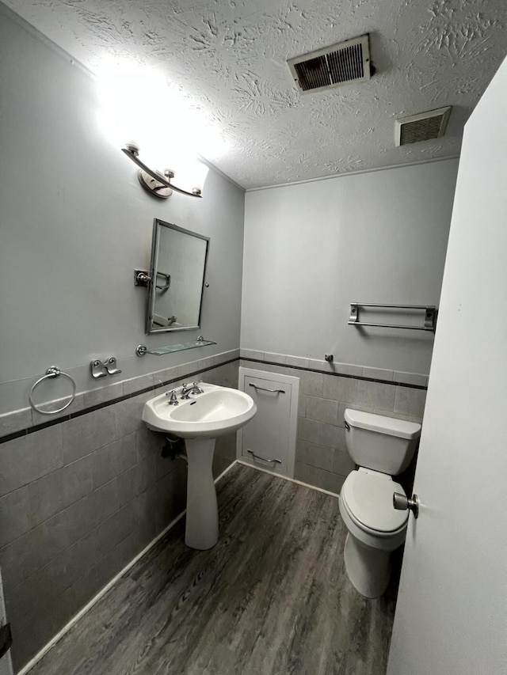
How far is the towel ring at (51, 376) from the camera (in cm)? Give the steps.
Endpoints: (70, 375), (35, 412)
Real size ≈ 19.3 cm
Size in pixels = √((70 - 35)² + (412 - 375)²) = 51 px
Focal length ≈ 270 px
Distance = focal length × real size / size in pixels = 270 × 19.3 / 51 = 102.2 cm
